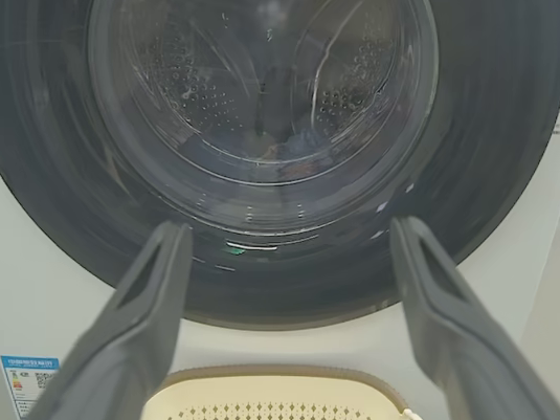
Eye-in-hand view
What's the camera depth reading for the door @ (260, 49) (cm)? Answer in JSON. Answer: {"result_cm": 41.3}
the depth at the spot at (322, 383) (cm)? Answer in JSON. Answer: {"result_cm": 49.9}
Give the depth of the spot at (166, 78) relative to the camera. (in cm) Answer in JSON. Answer: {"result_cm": 42.2}
Depth of the spot at (315, 120) from the viewer (cm)? Answer in JSON. Answer: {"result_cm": 43.8}
Pick the nearer of the spot at (201, 164) and the spot at (58, 47). Answer in JSON. Answer: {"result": "spot at (58, 47)"}
